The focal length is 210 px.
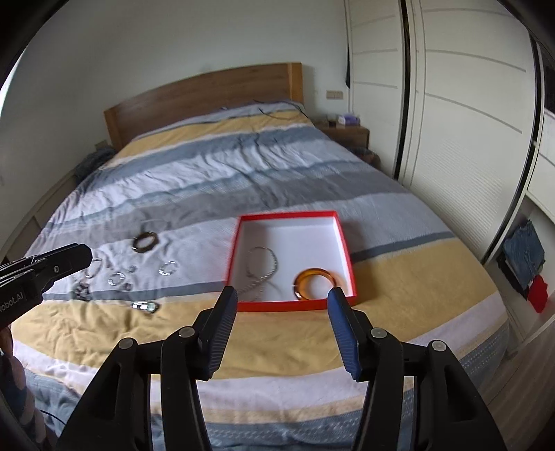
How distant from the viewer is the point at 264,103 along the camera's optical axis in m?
1.456

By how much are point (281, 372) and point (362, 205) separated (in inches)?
16.48

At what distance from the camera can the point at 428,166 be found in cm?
104.1

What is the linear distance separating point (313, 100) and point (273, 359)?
203.6 cm

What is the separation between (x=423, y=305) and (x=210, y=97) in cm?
191.6

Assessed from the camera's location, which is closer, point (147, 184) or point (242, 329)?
point (242, 329)

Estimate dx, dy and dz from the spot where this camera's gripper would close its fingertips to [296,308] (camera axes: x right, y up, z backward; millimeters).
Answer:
(19, -73, -183)

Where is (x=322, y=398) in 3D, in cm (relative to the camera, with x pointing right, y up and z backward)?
(5.1, -20.6, -21.1)

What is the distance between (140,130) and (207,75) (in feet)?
2.537

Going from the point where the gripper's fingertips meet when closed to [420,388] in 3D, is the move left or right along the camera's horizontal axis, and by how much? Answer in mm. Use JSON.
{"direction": "right", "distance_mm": 50}

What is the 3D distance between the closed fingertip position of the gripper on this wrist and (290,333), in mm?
192

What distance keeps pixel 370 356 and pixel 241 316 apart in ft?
0.909

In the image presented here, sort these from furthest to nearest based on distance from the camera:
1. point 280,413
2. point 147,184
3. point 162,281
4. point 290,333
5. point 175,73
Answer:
point 175,73, point 147,184, point 162,281, point 290,333, point 280,413

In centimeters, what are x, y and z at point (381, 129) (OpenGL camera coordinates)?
(77.8, 83.4, -140.0)

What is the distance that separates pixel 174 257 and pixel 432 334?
0.513 meters

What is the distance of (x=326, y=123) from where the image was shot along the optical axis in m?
1.657

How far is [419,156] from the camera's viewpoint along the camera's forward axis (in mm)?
1096

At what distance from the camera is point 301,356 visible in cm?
26.3

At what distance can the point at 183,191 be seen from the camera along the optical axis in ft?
2.137

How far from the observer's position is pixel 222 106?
1517mm

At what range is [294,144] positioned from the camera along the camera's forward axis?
0.953 metres

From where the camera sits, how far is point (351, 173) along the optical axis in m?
0.648

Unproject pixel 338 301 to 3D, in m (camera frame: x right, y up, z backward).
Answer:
(0.028, -0.032, -0.100)

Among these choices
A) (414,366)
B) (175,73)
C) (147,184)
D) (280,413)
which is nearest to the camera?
(414,366)

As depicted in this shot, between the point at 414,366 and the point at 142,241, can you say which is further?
the point at 142,241

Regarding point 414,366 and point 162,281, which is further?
point 162,281

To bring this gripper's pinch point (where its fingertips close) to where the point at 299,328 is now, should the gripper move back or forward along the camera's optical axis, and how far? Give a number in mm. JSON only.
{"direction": "forward", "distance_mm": 165}
